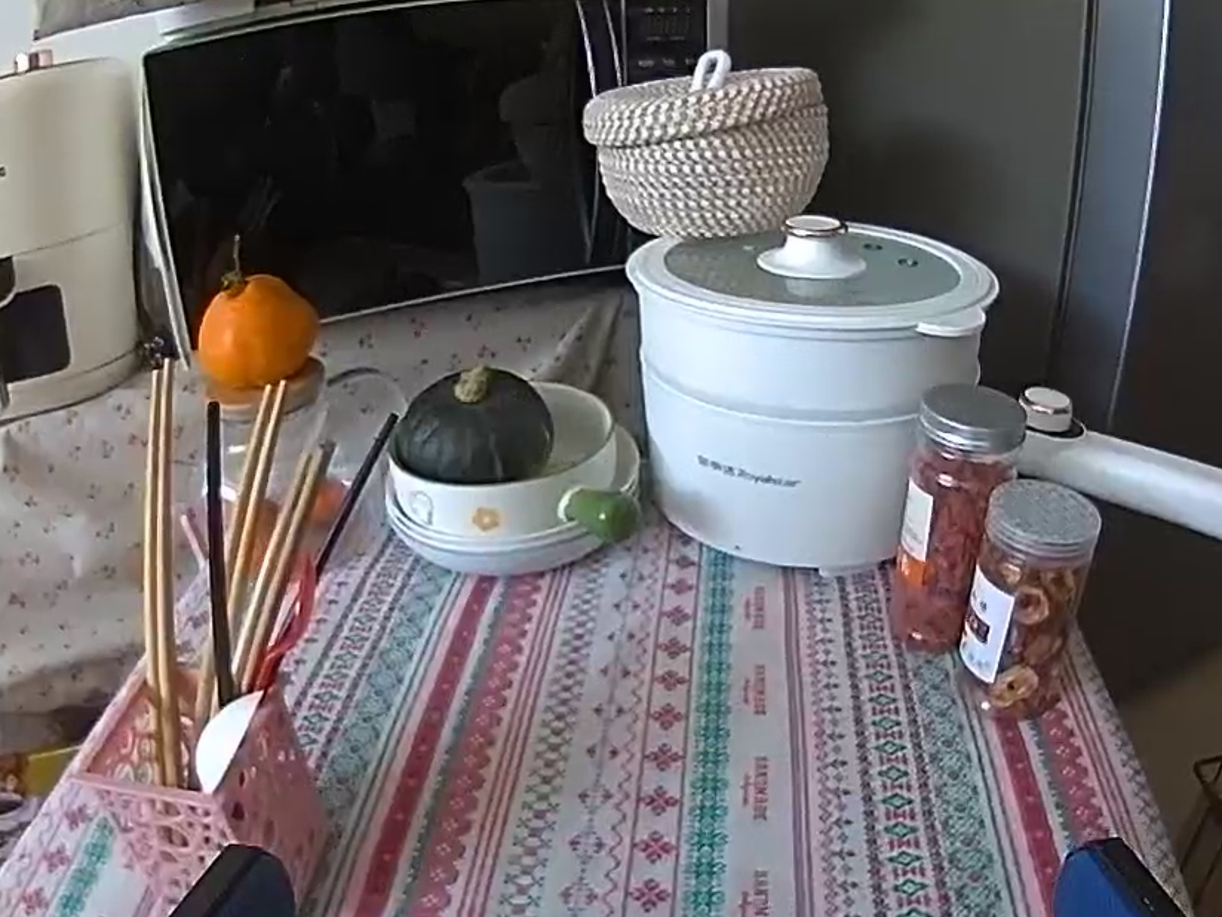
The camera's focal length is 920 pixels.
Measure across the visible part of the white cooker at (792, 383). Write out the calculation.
Physical size ≈ 21.9 cm
Edge pixels: (759, 559), (824, 217)
Size in pixels = √((824 - 759)² + (559 - 217)²) = 348 px
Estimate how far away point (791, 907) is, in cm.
38.3
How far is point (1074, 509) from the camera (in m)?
0.425
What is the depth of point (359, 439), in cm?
60.4
